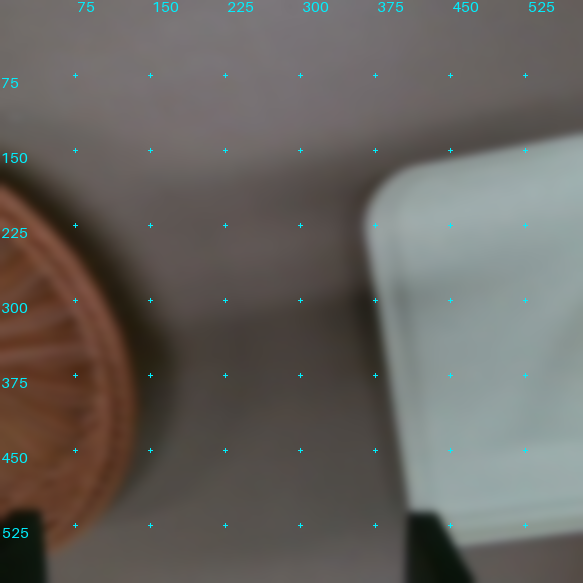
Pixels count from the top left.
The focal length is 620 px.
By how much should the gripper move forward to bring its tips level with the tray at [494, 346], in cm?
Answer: ~22.6 centimeters.
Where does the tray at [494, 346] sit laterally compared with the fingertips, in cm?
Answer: 15.1 centimeters to the right.
